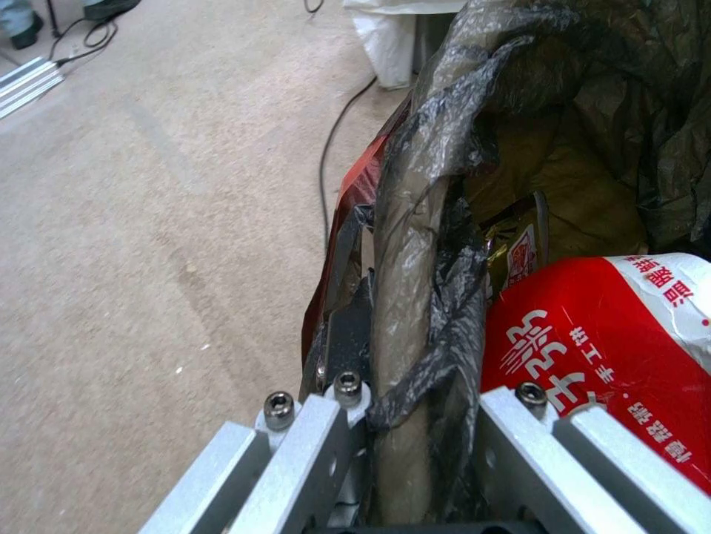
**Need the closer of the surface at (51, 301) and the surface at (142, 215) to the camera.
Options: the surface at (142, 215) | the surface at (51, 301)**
the surface at (51, 301)

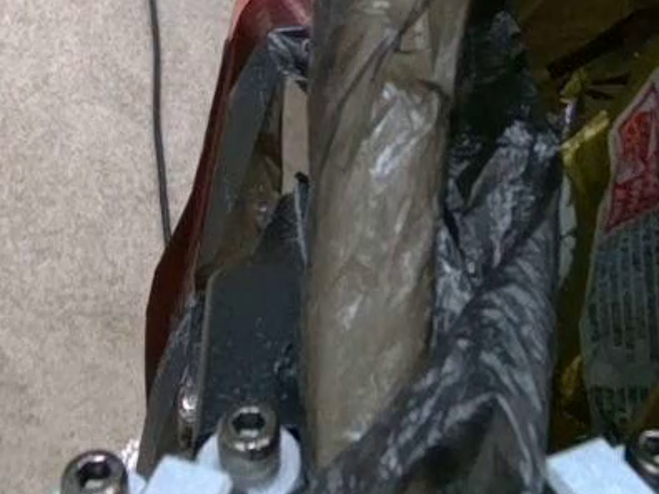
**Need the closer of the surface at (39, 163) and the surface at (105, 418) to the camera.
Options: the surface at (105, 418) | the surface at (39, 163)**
the surface at (105, 418)

